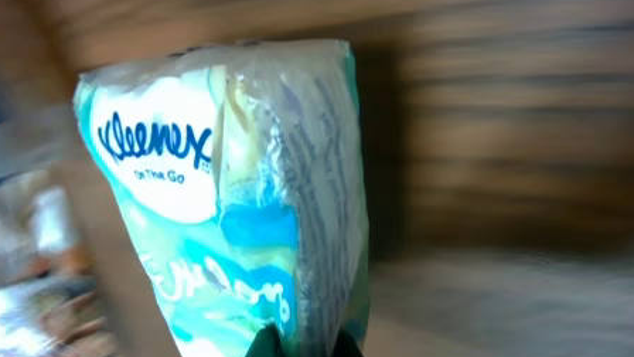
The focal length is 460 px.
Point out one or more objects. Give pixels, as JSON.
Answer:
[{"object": "pack", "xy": [229, 203]}]

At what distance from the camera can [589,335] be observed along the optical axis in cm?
8.8

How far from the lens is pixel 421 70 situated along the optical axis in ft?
0.277

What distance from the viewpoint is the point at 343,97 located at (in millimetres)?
84

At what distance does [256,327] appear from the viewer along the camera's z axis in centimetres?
9.2

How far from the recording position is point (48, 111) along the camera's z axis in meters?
0.143

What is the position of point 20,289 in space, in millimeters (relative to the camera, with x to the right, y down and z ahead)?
(-133, 50, 204)

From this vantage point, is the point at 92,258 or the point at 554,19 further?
the point at 92,258

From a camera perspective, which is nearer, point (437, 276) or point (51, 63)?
point (437, 276)

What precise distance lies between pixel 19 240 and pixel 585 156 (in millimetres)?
219

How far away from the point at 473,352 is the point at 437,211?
37mm

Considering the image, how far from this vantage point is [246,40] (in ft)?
0.342

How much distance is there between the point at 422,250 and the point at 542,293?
2.5 centimetres

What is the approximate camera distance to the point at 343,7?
0.289 feet

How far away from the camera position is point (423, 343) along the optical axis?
0.374 ft

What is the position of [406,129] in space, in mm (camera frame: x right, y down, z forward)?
(18, -10, 91)

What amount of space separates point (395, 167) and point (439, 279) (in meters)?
0.028

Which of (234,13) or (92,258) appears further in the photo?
(92,258)
